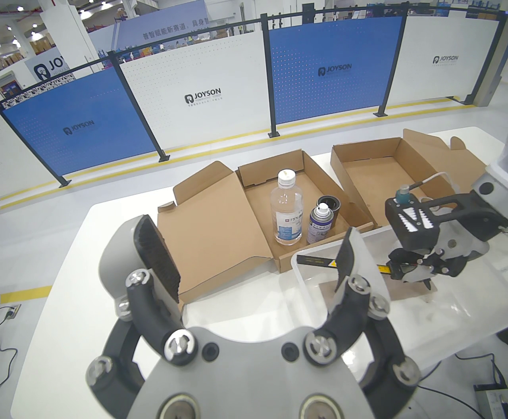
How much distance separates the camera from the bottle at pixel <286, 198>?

About 35.0 cm

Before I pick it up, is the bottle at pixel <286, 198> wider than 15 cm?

No

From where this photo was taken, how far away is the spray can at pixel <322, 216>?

About 36.3 cm

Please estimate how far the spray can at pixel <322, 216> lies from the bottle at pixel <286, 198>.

About 7.8 cm

